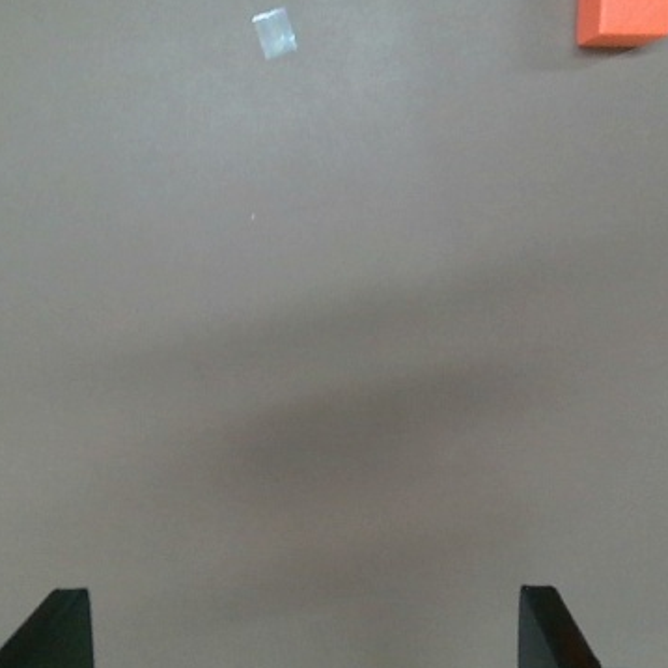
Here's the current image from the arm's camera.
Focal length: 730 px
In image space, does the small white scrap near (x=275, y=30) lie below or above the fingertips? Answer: above
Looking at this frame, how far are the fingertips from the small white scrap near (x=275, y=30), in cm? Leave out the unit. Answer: 44.6
